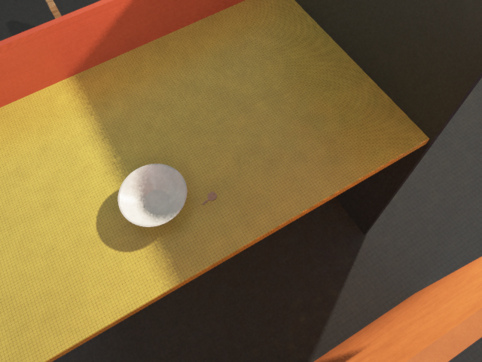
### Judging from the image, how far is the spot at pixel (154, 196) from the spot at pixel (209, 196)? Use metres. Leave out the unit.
0.155

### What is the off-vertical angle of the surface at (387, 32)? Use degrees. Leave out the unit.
0

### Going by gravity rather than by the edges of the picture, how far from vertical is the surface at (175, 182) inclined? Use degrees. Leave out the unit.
49

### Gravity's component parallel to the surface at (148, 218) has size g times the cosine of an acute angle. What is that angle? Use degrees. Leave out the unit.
49

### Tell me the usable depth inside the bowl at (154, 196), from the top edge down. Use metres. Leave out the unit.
0.046

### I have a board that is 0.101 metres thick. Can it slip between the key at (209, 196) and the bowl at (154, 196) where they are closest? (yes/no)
no

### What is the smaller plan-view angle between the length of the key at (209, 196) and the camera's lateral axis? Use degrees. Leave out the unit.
43

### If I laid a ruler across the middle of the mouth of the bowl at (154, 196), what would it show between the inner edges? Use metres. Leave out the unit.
0.178

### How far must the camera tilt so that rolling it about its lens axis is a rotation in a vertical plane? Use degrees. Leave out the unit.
63

